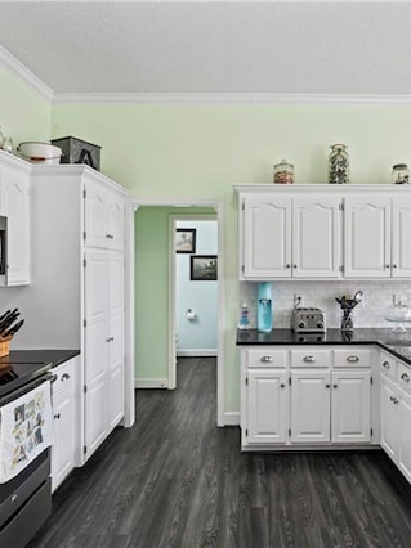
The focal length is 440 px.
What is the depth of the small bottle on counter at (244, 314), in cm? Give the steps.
Edges: (244, 300), (244, 328)
True span ≈ 26.1 cm
Apparent span = 328 - 300 = 28 px
Distance = focal length × true span / apparent span = 440 × 26.1 / 28 = 410.1 cm
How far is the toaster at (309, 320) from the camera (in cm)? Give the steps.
Edges: (291, 320), (325, 320)
True span ≈ 30.2 cm
Apparent span = 325 - 291 = 34 px
Distance = focal length × true span / apparent span = 440 × 30.2 / 34 = 390.8 cm
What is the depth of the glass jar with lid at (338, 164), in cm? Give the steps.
Edges: (339, 143), (338, 184)
True span ≈ 36.5 cm
Apparent span = √((339 - 338)² + (184 - 143)²) = 41 px
Distance = focal length × true span / apparent span = 440 × 36.5 / 41 = 391.7 cm
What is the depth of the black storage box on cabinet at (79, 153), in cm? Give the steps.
Edges: (50, 142), (101, 152)
True span ≈ 41.7 cm
Apparent span = √((101 - 50)² + (152 - 142)²) = 52 px
Distance = focal length × true span / apparent span = 440 × 41.7 / 52 = 352.8 cm
